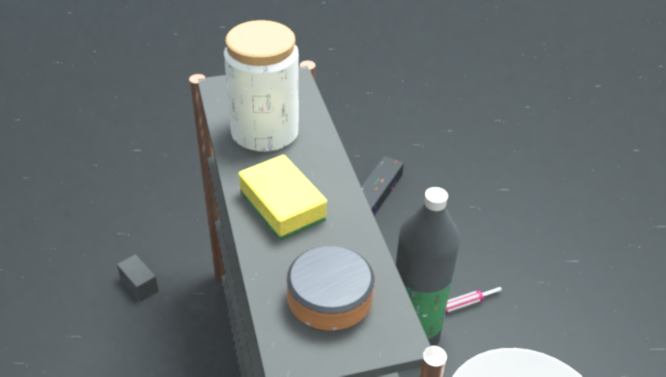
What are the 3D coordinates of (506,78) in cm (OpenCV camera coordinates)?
(42.6, -27.0, 177.5)

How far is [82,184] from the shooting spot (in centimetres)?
145.2

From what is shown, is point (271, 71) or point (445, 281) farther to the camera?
point (445, 281)

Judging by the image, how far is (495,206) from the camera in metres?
1.433

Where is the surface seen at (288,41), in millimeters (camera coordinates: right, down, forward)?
(-50, -166, 817)

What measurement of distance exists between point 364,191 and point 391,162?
10.7cm

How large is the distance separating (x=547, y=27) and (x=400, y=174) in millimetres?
770

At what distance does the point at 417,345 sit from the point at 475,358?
1.537ft

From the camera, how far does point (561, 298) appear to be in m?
1.266

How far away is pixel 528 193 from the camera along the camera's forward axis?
1465 millimetres

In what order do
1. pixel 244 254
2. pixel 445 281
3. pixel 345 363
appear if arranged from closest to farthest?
1. pixel 345 363
2. pixel 244 254
3. pixel 445 281

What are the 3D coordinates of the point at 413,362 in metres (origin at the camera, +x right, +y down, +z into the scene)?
(0.075, 0.161, 0.672)

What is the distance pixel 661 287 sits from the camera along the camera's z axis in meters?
1.289

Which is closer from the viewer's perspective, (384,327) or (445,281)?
(384,327)

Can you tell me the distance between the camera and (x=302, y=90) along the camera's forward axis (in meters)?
0.987

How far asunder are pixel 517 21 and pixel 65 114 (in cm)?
119.8

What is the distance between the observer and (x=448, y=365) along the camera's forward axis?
3.796 ft

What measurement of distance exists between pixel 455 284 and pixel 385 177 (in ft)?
0.890

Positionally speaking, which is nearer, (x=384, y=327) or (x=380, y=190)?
(x=384, y=327)

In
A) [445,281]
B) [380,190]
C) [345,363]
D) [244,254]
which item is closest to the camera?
[345,363]

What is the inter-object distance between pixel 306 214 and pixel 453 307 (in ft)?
1.758

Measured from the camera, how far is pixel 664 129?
1637 millimetres

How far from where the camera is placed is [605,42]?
1912 mm
